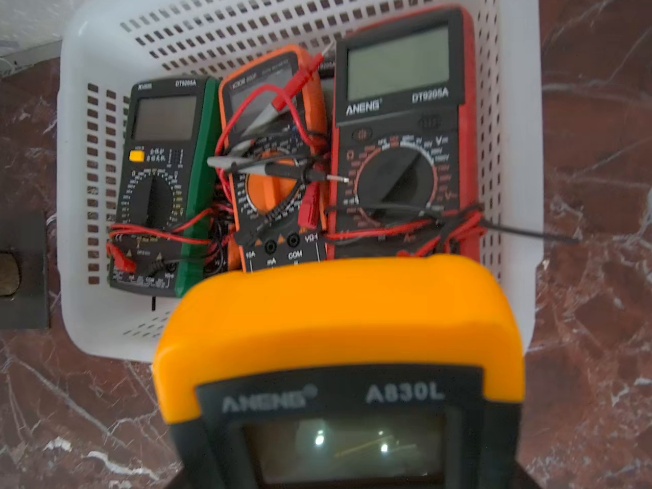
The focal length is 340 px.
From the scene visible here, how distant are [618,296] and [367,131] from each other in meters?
0.211

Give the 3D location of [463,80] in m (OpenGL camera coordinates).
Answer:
(0.077, 0.085, -0.191)

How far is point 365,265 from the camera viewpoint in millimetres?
62

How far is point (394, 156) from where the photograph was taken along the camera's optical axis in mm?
200

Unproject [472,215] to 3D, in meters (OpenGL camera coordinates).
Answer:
(0.076, 0.014, -0.173)

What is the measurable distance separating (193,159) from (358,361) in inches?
10.34

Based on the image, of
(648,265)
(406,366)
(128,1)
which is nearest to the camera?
(406,366)

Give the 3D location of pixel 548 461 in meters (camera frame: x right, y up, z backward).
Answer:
(0.170, -0.154, -0.244)

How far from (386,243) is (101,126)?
28.3 centimetres

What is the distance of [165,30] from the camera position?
0.306m

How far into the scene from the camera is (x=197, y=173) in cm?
28.1

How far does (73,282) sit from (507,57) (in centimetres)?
34.6

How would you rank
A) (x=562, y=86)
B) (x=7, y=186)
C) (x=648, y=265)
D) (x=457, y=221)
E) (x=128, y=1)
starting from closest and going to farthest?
1. (x=457, y=221)
2. (x=648, y=265)
3. (x=562, y=86)
4. (x=128, y=1)
5. (x=7, y=186)

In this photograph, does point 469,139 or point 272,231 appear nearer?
point 469,139

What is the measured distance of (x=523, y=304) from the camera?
0.165m

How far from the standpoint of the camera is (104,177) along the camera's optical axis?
1.058 feet

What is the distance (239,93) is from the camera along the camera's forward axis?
27.7 centimetres

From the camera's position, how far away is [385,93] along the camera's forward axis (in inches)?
8.30

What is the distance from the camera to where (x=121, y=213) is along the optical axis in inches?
11.84

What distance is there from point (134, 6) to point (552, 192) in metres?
0.351

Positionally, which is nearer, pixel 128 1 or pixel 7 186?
pixel 128 1

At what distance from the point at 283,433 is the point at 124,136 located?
352mm

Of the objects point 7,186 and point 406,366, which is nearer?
point 406,366
